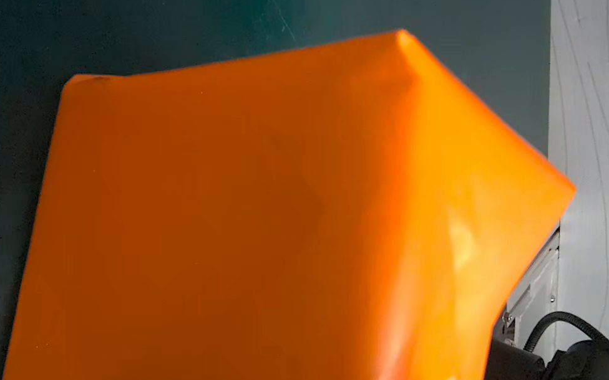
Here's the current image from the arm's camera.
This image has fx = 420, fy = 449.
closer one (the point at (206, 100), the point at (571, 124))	the point at (206, 100)
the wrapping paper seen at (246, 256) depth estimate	3 inches
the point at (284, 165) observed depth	3 inches
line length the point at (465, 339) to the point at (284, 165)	2 inches
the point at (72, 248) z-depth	5 inches
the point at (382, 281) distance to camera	3 inches
